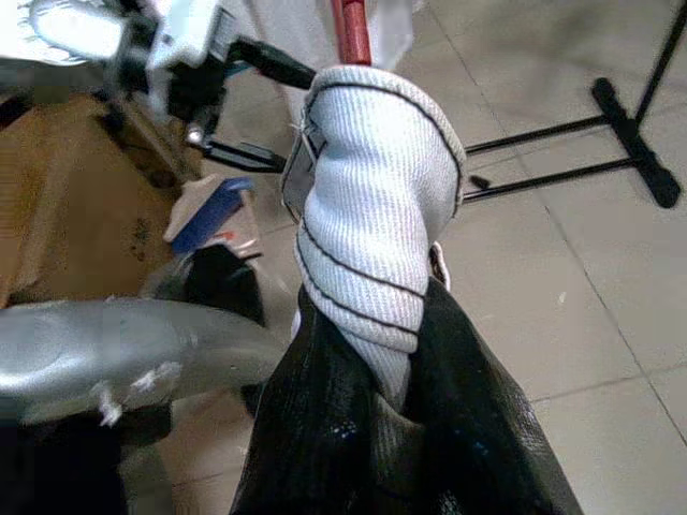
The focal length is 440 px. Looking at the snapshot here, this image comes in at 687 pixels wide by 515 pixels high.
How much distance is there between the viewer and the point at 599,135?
3.455 ft

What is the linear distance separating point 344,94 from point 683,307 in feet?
3.278

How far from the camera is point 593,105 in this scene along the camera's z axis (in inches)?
43.69

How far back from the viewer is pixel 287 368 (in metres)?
0.061

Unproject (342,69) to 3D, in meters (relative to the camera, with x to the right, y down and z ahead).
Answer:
(0.000, -0.029, 0.067)

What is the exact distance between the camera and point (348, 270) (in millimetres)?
64

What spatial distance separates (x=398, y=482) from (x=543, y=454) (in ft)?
0.065

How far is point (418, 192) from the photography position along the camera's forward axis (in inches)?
2.73

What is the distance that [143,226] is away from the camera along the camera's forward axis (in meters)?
1.058

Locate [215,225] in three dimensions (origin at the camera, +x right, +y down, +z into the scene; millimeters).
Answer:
(-358, -79, 1206)

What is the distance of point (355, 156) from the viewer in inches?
2.63

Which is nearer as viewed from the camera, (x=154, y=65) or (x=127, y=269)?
(x=154, y=65)

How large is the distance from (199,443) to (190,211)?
56.7 centimetres

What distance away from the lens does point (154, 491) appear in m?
0.904

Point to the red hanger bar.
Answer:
(350, 27)

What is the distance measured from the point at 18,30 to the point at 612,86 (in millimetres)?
1223

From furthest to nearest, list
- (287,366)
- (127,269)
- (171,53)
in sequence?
(127,269) → (171,53) → (287,366)
